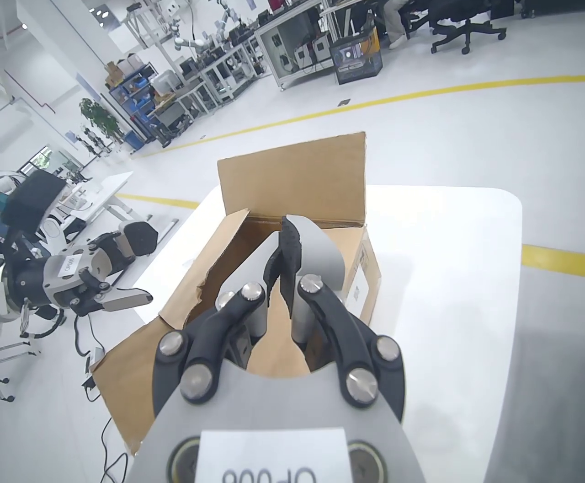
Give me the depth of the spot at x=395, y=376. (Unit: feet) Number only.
0.2

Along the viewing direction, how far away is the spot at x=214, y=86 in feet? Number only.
15.2

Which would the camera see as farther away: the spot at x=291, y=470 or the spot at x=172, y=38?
spot at x=172, y=38

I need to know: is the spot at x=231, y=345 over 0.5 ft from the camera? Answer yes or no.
No.

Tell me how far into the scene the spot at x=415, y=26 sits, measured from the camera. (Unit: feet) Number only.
7.9

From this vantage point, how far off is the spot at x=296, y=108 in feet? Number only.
9.2

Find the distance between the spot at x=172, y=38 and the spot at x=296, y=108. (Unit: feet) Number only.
13.2

